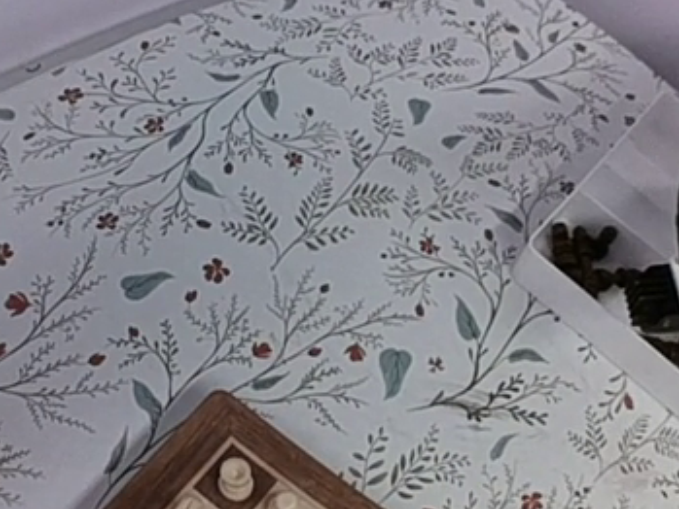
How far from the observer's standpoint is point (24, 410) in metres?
0.339

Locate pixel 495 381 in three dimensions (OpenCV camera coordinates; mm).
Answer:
(95, 79, 396)

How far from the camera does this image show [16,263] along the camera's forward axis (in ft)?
1.273

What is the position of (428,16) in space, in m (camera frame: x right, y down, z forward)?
(0.083, -0.225, 0.595)

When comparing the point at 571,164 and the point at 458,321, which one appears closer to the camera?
the point at 458,321

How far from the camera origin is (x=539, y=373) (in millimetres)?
403

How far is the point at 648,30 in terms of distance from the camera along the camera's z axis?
650 mm

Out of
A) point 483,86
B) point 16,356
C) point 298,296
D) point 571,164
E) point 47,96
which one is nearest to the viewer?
point 16,356

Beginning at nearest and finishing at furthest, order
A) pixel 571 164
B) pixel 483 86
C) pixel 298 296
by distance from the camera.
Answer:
pixel 298 296 < pixel 571 164 < pixel 483 86

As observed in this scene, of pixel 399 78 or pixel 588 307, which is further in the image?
pixel 399 78

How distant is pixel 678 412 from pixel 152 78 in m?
0.457

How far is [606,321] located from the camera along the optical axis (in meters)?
0.404

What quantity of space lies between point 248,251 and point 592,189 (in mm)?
274

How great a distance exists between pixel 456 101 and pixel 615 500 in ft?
1.093

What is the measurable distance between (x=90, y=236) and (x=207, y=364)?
0.386 feet

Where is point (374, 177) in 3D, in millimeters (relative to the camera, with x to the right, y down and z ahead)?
(25, -55, 471)

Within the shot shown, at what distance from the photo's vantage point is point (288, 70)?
20.50 inches

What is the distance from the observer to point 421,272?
43.2 centimetres

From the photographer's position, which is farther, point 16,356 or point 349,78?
point 349,78

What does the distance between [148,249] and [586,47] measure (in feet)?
1.542

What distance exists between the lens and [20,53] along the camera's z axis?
0.490m

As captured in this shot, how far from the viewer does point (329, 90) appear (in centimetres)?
51.4

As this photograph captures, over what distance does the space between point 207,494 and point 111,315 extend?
0.130 meters
